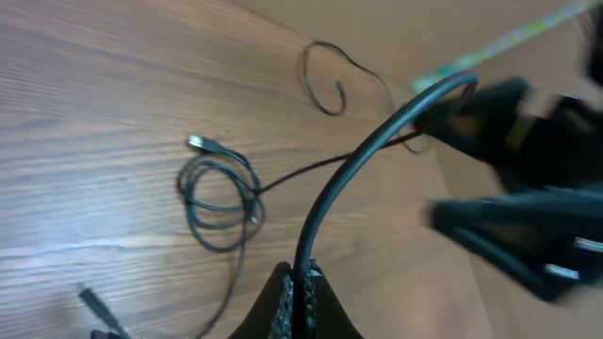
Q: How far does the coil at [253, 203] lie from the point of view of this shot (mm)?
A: 412 millimeters
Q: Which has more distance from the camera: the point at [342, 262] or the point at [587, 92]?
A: The point at [587, 92]
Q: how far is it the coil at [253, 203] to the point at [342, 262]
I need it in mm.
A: 192 millimeters
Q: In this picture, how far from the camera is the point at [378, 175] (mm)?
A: 671 millimeters
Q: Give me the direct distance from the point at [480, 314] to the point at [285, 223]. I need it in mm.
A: 705 millimeters
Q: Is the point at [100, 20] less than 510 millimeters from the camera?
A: Yes
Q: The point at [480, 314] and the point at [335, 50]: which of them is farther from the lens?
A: The point at [480, 314]
